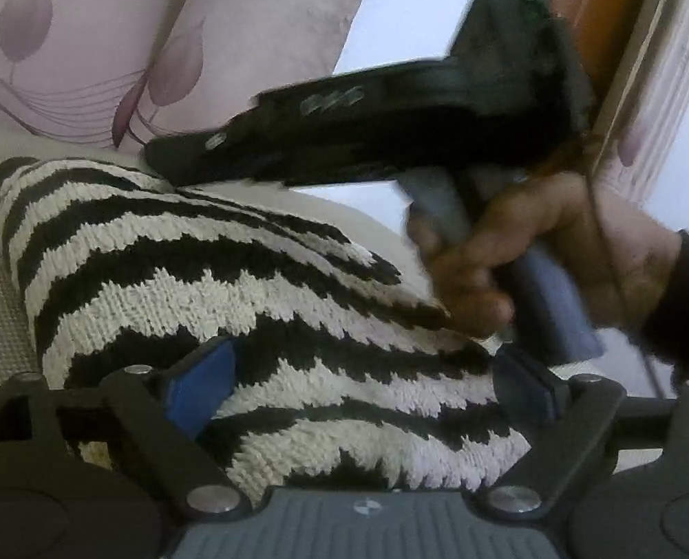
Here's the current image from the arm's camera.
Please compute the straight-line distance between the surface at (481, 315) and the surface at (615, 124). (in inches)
~45.8 in

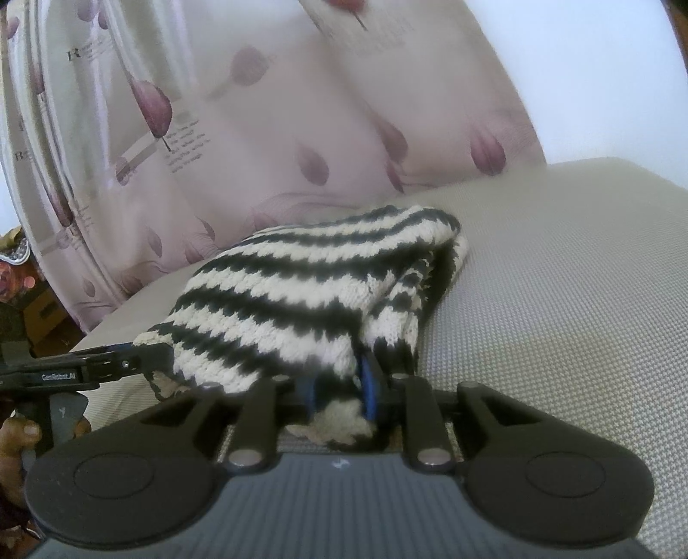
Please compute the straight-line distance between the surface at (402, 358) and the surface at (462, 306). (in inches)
~3.6 in

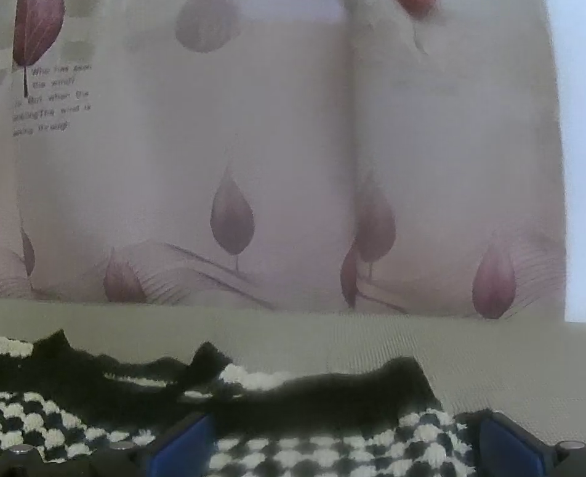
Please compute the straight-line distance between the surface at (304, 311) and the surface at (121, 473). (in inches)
~18.1 in

